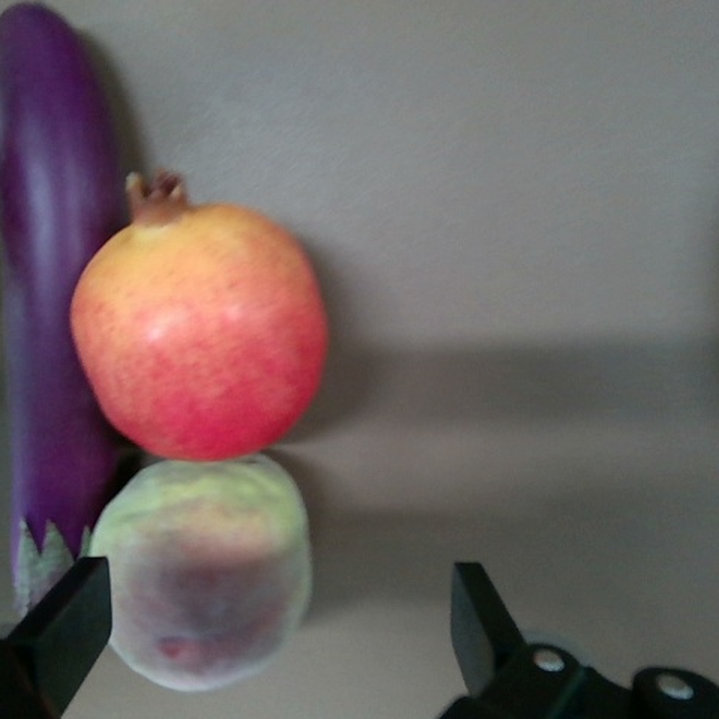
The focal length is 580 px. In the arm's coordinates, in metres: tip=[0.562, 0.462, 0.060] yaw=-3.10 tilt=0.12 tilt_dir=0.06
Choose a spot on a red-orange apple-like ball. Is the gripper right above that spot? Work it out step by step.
Red-orange apple-like ball: pixel (202, 330)
Going straight down, the gripper lands at: (300, 533)
Gap right in the picture ≈ -0.019 m
Gap up in the picture ≈ 0.069 m
Picture right, in the arm's axes = (cos(yaw), sin(yaw)) = (cos(-3.10), sin(-3.10)) = (-0.999, -0.042)
Picture up, in the arm's axes = (-sin(yaw), cos(yaw)) = (0.042, -0.999)
Move = gap right × picture right + gap up × picture up = -0.019 × (-0.999, -0.042) + 0.069 × (0.042, -0.999) = (0.022, -0.068) m
Target = tip + move = (0.562, 0.462) + (0.022, -0.068) = (0.584, 0.394) m
Distance to move = √(0.022² + (-0.068)²) = 0.071 m
Lined up (within 0.02 m)? 0.071 ≥ 0.02, so no
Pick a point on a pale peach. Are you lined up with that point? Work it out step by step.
Pale peach: pixel (202, 590)
Going straight down, the gripper lands at: (300, 533)
Gap right in the picture ≈ -0.025 m
Gap up in the picture ≈ -0.008 m
Picture right, in the arm's axes = (cos(yaw), sin(yaw)) = (cos(-3.10), sin(-3.10)) = (-0.999, -0.042)
Picture up, in the arm's axes = (-sin(yaw), cos(yaw)) = (0.042, -0.999)
Move = gap right × picture right + gap up × picture up = -0.025 × (-0.999, -0.042) + (-0.008) × (0.042, -0.999) = (0.025, 0.009) m
Target = tip + move = (0.562, 0.462) + (0.025, 0.009) = (0.587, 0.471) m
Distance to move = √(0.025² + 0.009²) = 0.027 m
Lined up (within 0.02 m)? 0.027 ≥ 0.02, so no
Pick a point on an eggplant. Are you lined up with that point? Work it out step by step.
Eggplant: pixel (51, 301)
Going straight down, the gripper lands at: (300, 533)
Gap right in the picture ≈ -0.082 m
Gap up in the picture ≈ 0.076 m
Picture right, in the arm's axes = (cos(yaw), sin(yaw)) = (cos(-3.10), sin(-3.10)) = (-0.999, -0.042)
Picture up, in the arm's axes = (-sin(yaw), cos(yaw)) = (0.042, -0.999)
Move = gap right × picture right + gap up × picture up = -0.082 × (-0.999, -0.042) + 0.076 × (0.042, -0.999) = (0.085, -0.072) m
Target = tip + move = (0.562, 0.462) + (0.085, -0.072) = (0.647, 0.390) m
Distance to move = √(0.085² + (-0.072)²) = 0.111 m
Lined up (within 0.02 m)? 0.111 ≥ 0.02, so no
